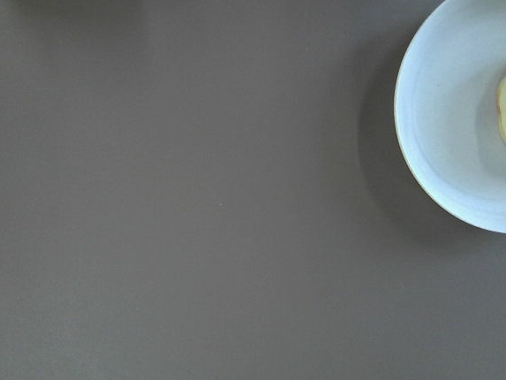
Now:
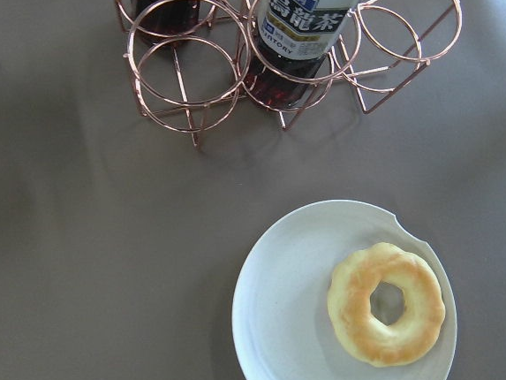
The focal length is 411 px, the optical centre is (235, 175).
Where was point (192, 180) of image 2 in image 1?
out of view
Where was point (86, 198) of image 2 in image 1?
out of view
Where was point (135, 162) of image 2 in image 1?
out of view
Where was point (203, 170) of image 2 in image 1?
out of view
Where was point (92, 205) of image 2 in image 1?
out of view
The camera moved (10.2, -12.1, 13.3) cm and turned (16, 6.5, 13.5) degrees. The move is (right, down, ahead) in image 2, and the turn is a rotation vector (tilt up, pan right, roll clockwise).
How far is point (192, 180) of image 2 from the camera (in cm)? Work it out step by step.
Same point in image 1: out of view, so can't triangulate
Depth by eye: about 28.6 cm
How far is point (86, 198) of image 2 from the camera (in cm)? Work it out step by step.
Same point in image 1: out of view, so can't triangulate
Depth by eye: about 27.0 cm
